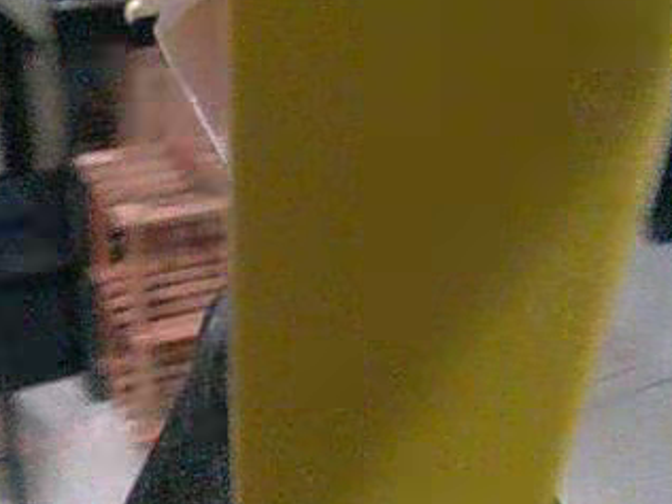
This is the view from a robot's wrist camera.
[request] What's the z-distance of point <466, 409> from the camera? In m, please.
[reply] 0.066 m
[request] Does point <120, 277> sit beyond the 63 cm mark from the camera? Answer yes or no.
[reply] yes
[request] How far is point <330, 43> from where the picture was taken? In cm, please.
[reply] 6.1 cm
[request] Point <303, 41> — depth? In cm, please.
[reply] 6.1 cm
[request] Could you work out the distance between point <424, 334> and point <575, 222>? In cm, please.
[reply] 1.3 cm
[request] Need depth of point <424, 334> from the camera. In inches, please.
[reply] 2.5 in
